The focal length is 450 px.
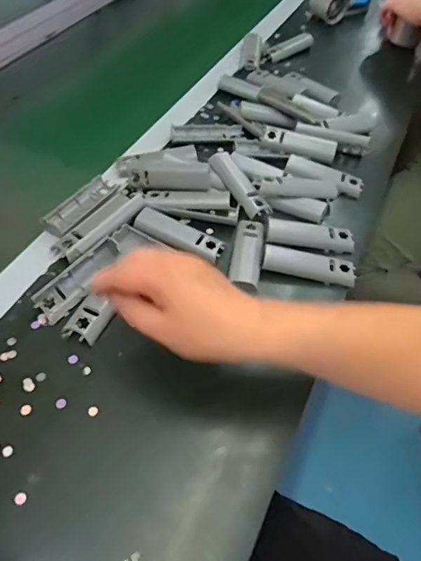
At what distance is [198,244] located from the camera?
515 mm

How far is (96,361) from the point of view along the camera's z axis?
427mm

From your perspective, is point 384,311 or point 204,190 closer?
point 384,311

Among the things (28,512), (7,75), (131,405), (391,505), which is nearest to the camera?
(28,512)

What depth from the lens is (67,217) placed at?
1.774ft

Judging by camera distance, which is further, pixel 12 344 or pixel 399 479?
pixel 399 479

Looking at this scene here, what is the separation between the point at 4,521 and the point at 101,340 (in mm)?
162

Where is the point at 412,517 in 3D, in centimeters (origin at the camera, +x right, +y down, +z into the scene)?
(47.6, 56.1, 105.2)

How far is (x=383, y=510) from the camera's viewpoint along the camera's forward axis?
41.64 inches

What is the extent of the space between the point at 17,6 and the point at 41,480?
1.397 m

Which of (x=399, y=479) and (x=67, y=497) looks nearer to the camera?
(x=67, y=497)

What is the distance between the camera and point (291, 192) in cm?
58.0

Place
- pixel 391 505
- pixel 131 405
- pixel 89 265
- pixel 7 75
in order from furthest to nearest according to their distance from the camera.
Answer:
pixel 391 505
pixel 7 75
pixel 89 265
pixel 131 405

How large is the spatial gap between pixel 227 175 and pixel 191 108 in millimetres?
221

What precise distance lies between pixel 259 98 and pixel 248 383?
476 millimetres

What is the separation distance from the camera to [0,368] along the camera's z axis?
42.1 centimetres

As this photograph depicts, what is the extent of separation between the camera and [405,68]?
939mm

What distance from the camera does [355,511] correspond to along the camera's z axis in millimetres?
1052

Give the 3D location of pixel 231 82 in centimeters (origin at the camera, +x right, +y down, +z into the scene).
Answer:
(3.5, -32.4, 74.4)

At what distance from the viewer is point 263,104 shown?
0.693 m

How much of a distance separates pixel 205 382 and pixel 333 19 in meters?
0.890

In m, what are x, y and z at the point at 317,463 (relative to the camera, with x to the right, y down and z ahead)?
(0.253, 0.435, 1.064)

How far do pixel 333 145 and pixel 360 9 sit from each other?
60.1 centimetres
